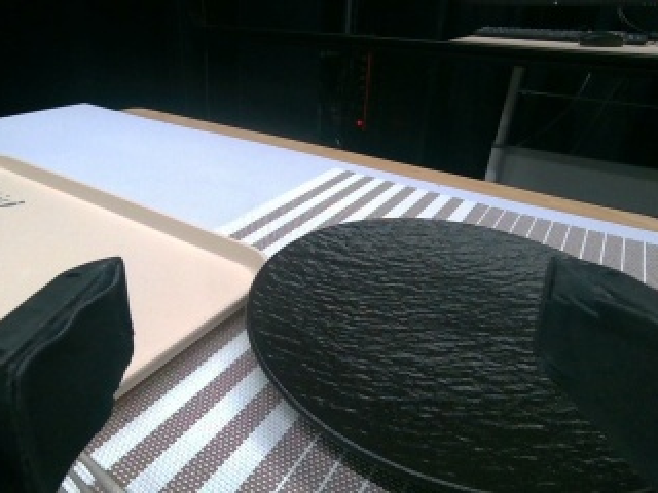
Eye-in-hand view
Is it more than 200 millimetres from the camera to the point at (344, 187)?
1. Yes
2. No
1. Yes
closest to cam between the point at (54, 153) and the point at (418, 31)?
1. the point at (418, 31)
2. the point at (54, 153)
2. the point at (54, 153)
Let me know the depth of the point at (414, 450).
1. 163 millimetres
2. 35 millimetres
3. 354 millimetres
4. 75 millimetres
1. 163 millimetres
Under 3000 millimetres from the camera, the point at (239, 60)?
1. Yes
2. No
1. Yes
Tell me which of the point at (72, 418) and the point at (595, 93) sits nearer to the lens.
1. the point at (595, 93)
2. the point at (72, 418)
2. the point at (72, 418)
